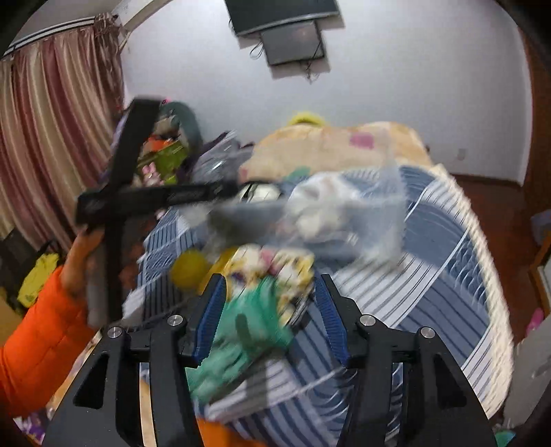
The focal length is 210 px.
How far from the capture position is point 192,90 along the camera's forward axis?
140.9cm

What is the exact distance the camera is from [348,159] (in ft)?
0.919

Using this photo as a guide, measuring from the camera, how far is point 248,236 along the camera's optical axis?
0.740ft

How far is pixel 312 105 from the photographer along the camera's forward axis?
1280mm

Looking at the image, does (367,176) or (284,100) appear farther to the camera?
(284,100)

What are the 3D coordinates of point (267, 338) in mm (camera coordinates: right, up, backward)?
(-1, -73, -128)

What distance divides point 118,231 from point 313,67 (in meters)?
1.500

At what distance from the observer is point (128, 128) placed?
12.3 centimetres

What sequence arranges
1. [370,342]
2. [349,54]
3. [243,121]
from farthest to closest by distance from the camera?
1. [243,121]
2. [349,54]
3. [370,342]

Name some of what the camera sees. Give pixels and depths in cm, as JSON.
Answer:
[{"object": "yellow ball", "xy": [189, 272], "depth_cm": 20.9}]

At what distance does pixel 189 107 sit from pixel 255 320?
1.896 metres

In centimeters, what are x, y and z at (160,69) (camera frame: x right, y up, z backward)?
(-97.0, 141.8, -131.2)

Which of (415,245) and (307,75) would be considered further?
(307,75)

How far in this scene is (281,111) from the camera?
1380mm

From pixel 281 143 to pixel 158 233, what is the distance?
27.7 centimetres

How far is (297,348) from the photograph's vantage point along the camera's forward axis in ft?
0.461

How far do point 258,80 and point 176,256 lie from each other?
1466 mm

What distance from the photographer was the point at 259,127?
150.4 centimetres
